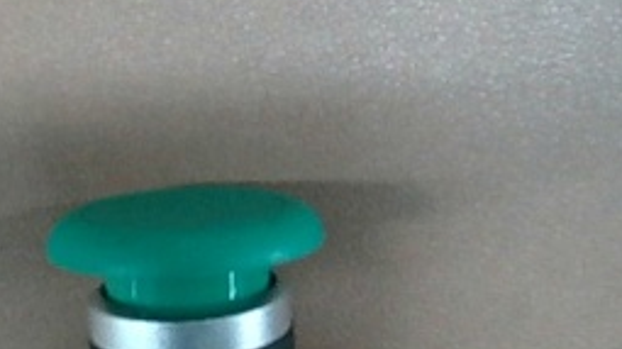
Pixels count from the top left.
Q1. How long does the green-capped push button measure from end to end?
Options: 0.024 m | 0.056 m | 0.015 m | 0.036 m
A1. 0.036 m

Q2. What distance is the green-capped push button from the camera at?
Options: 0.057 m | 0.125 m | 0.276 m
A2. 0.125 m

